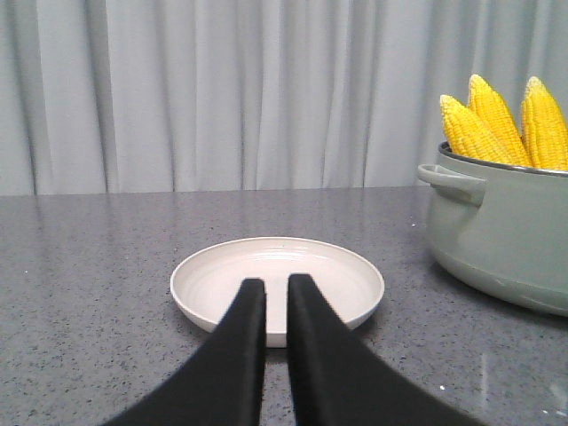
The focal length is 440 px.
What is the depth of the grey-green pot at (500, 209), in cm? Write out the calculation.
True size ~ 12.0 cm
Edges: (481, 290), (511, 166)
Size in pixels = sqrt((511 - 481)**2 + (290 - 166)**2) = 128 px
Distance = focal length * true size / size in pixels = 440 * 12.0 / 128 = 41.2 cm
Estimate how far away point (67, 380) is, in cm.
32.0
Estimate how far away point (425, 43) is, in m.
0.818
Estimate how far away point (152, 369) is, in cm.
33.1
